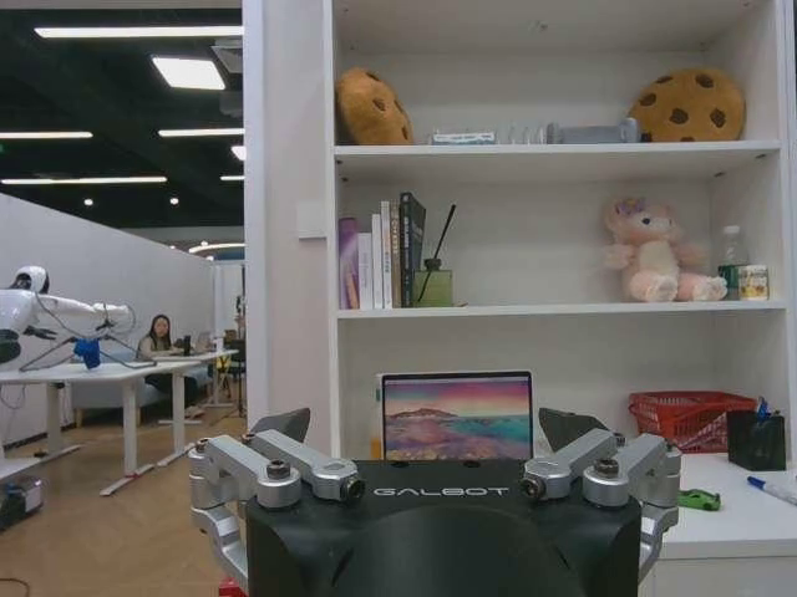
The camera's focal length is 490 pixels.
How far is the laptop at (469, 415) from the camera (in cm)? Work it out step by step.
Real size ≈ 29.3 cm
Opposite edges: (382, 415), (531, 415)
Size in the image = 531 - 382 = 149 px
Depth = focal length · real size / size in the image = 490 · 29.3 / 149 = 96.4 cm
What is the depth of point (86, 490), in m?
3.088
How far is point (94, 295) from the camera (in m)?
4.708
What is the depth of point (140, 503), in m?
2.873
